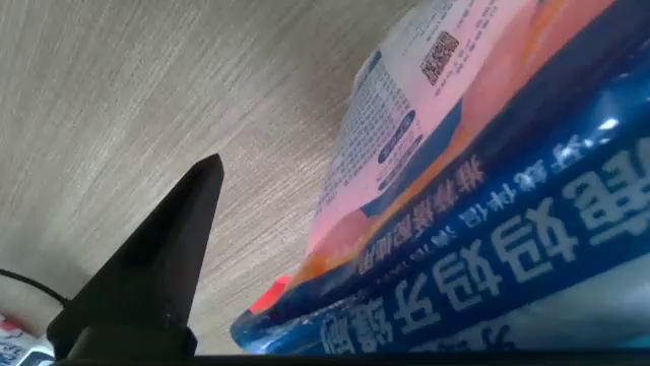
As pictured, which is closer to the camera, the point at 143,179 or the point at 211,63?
the point at 211,63

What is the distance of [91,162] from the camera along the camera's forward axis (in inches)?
9.99

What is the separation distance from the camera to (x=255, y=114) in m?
0.204

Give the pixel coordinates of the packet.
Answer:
(477,174)

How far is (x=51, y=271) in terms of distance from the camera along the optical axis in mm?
334

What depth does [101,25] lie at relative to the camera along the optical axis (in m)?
0.203

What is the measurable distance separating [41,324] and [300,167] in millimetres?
392

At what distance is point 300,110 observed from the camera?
195mm

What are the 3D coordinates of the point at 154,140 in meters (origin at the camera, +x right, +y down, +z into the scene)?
(-0.119, -0.030, 0.230)

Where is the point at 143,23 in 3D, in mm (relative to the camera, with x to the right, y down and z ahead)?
(-108, -95, 196)

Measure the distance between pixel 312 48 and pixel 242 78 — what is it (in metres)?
0.047

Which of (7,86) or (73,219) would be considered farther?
(73,219)

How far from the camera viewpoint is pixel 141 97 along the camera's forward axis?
218 millimetres

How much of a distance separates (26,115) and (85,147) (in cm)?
5.2

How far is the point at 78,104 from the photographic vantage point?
0.233 m

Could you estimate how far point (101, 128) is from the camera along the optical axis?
0.237 meters

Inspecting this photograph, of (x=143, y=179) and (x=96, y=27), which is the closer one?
(x=96, y=27)

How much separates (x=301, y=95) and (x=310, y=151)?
0.035 metres
